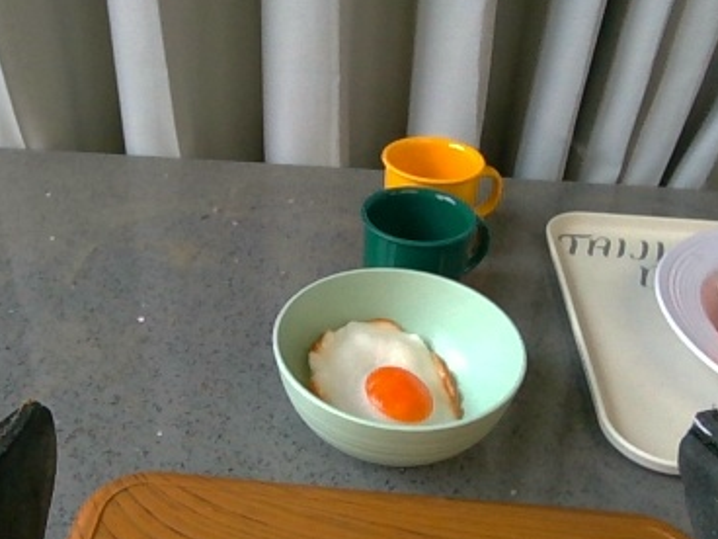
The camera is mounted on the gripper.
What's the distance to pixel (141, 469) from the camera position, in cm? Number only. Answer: 38.8
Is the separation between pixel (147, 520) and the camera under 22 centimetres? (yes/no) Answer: no
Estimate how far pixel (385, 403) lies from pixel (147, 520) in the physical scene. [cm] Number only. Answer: 13.1
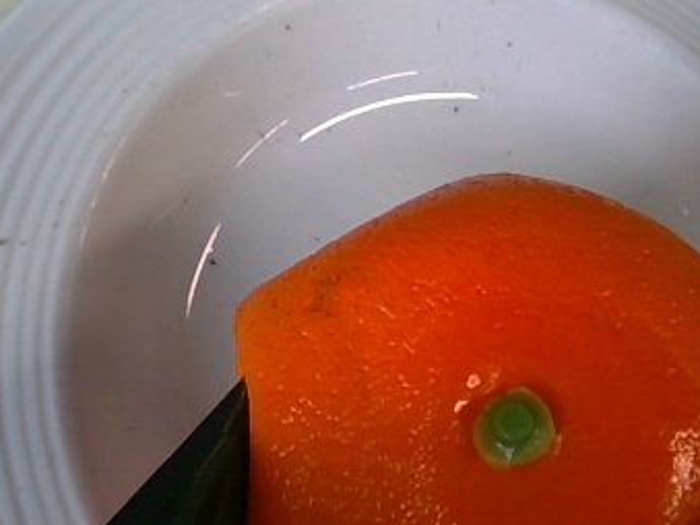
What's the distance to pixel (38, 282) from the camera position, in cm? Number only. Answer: 13.9
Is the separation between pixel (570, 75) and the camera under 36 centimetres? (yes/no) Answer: yes
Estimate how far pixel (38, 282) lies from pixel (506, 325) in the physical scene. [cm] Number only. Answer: 8.9
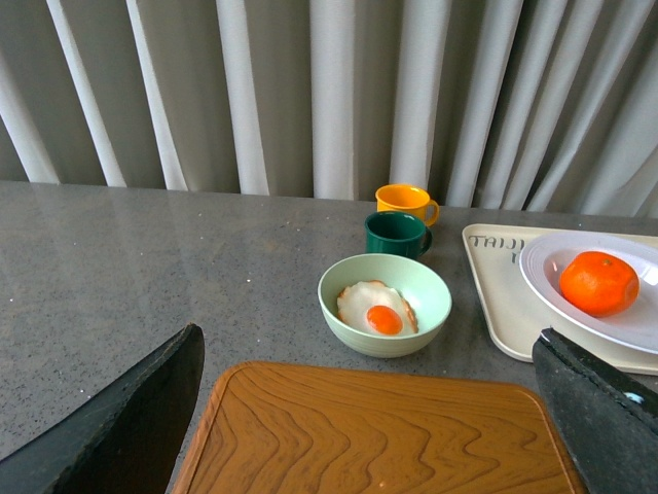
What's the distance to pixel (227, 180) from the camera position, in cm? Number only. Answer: 75.0
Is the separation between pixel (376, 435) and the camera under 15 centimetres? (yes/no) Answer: no
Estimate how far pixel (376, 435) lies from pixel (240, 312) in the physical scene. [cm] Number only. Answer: 20.9
